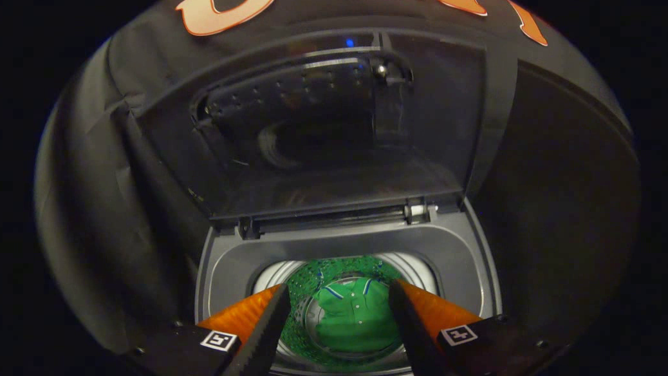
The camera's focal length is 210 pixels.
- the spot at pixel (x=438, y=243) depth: 22.6 centimetres
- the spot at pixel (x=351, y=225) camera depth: 24.0 centimetres
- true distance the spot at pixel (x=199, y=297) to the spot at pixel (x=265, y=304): 20.3 centimetres
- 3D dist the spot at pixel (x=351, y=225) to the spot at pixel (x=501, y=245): 23.2 centimetres
